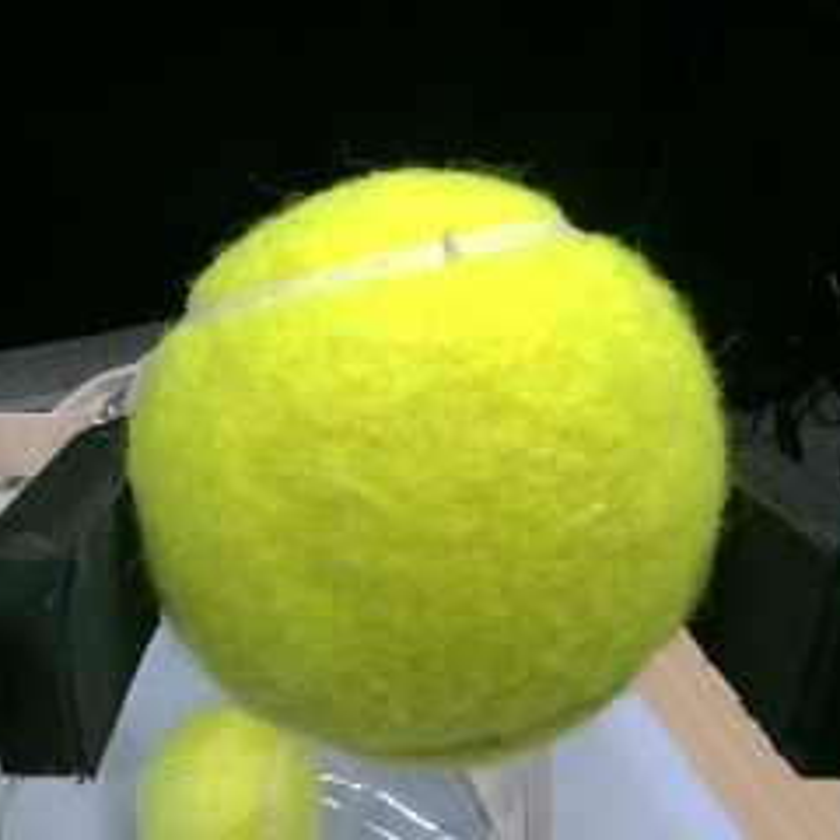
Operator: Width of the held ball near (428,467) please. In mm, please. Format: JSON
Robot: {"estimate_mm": 58}
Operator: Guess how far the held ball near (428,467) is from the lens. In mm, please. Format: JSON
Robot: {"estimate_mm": 63}
